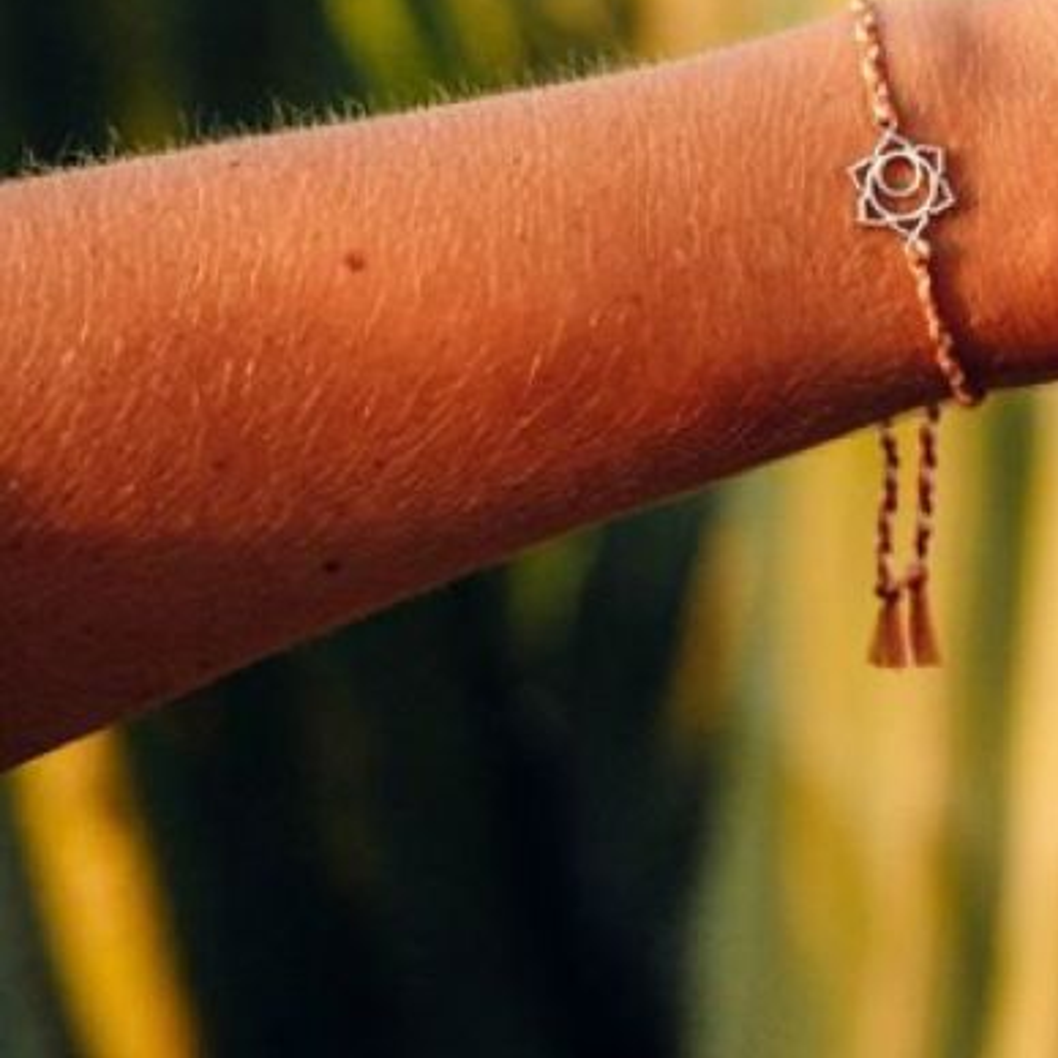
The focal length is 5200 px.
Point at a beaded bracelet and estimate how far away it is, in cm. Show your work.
Pixel: (903, 214)
Edge pixels: (871, 1), (920, 661)
Span in pixels = √((920 − 871)² + (661 − 1)²) = 662 px
Actual span ≈ 9.3 cm
Depth = focal length × actual span ÷ span in pixels = 5200 × 9.3 ÷ 662 = 73.1 cm
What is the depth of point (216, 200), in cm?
71.8
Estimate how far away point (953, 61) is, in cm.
73.8
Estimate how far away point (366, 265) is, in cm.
71.7
